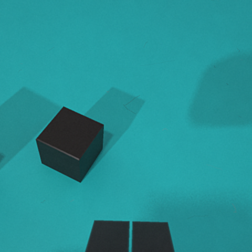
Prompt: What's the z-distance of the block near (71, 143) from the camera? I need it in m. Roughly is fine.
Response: It's roughly 0.21 m from the lens.

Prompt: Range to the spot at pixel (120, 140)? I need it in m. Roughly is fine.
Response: Depth: 0.26 m.

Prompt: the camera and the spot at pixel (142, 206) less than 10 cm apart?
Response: no

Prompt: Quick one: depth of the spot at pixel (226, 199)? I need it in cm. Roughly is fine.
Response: Maybe 23 cm.

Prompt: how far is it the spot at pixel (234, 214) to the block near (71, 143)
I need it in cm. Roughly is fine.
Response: The distance is about 13 cm.

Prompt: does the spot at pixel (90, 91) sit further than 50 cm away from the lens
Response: no

